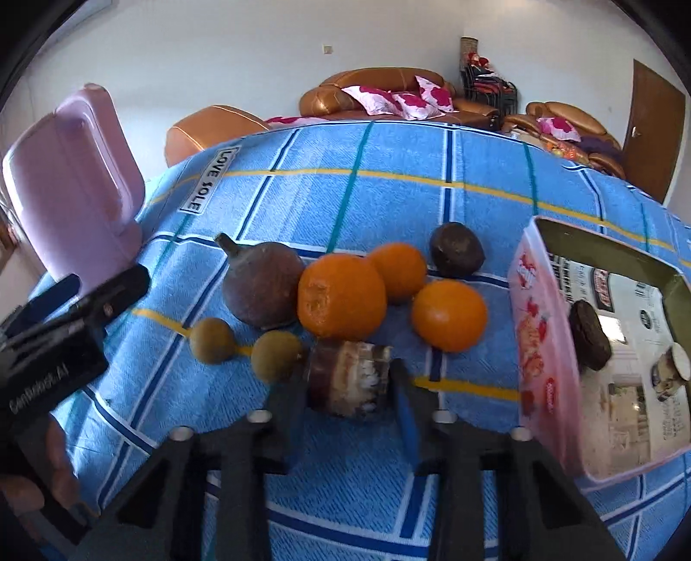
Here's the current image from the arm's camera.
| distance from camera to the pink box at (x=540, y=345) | 9.8 cm. |
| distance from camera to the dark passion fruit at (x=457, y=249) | 15.1 cm. |
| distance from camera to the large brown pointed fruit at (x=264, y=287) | 12.7 cm. |
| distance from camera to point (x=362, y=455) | 9.9 cm. |
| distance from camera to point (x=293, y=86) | 172.8 cm. |
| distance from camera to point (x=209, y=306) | 16.3 cm. |
